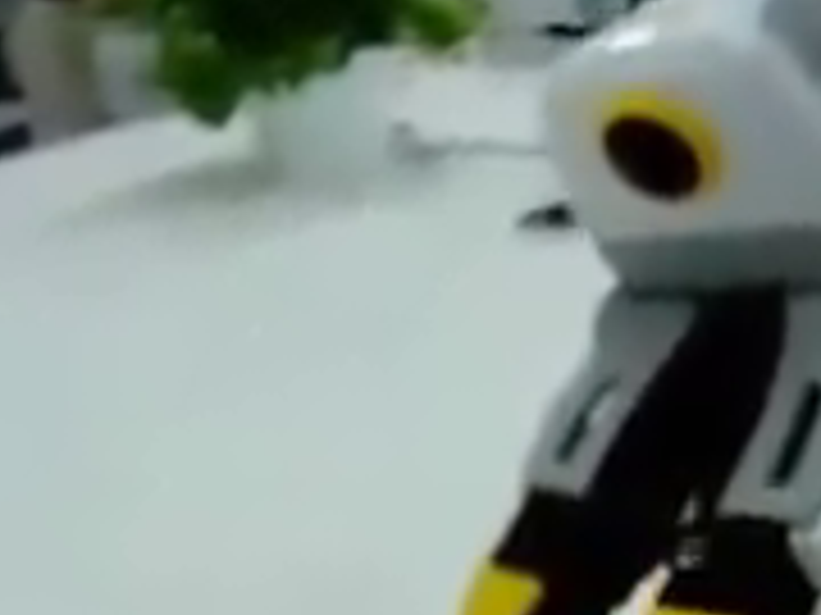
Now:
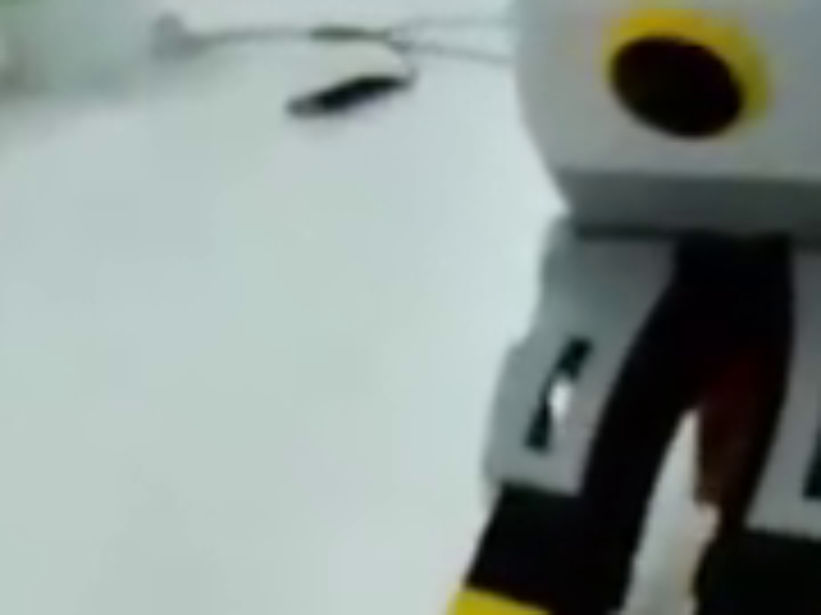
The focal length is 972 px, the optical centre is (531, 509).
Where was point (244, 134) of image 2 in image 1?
[470, 235]
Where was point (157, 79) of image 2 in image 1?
[395, 181]
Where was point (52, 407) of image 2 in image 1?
[347, 448]
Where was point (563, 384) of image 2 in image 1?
moved
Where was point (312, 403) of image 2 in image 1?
hidden
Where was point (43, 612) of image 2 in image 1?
[353, 583]
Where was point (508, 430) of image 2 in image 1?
moved
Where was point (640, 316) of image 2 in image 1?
moved
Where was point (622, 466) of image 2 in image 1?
moved
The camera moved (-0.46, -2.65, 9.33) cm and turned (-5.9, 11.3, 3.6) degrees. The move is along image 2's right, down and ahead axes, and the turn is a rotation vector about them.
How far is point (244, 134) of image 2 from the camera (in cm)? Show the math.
Match in image 1: (470, 235)
Lens distortion: too large to triangulate
Depth by eye ~ 54.2 cm
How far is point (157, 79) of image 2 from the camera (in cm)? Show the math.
Match in image 1: (395, 181)
Lens distortion: too large to triangulate
Depth by eye ~ 67.5 cm
